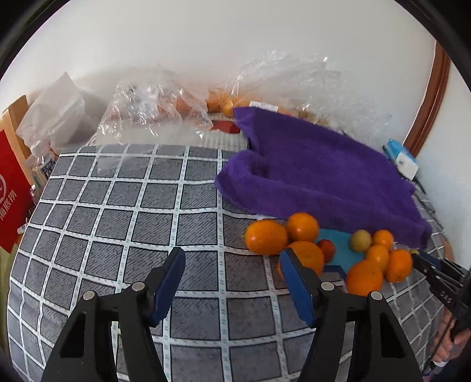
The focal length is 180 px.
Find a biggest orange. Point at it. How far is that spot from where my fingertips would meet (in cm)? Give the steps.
Where the fingertips would meet: at (232, 251), depth ≈ 13.1 cm
Biggest orange: at (265, 236), depth ≈ 14.2 cm
Ahead = object depth − fingertip depth = 14.2 − 13.1 = 1.1 cm
Right of the fingertips ≈ 2.7 cm
Down from the fingertips ≈ -0.9 cm
Straight-line distance = √(ahead² + right² + down²) = √(1.1² + 2.7² + (-0.9)²) = 3.1 cm
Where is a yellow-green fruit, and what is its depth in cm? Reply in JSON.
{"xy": [360, 240], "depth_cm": 15.9}
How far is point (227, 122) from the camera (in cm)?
31.8
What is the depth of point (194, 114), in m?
0.22
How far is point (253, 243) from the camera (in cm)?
14.4
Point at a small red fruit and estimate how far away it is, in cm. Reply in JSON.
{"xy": [326, 246], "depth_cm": 14.9}
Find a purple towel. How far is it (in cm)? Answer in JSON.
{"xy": [298, 166], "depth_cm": 24.4}
